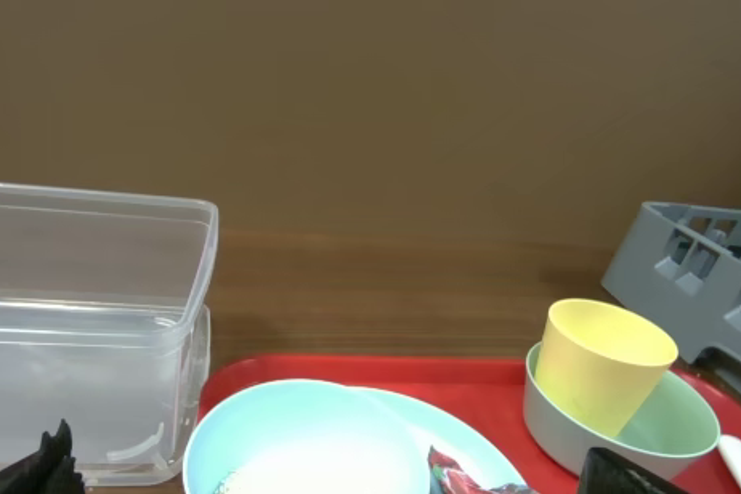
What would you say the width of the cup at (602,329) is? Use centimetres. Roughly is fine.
7cm.
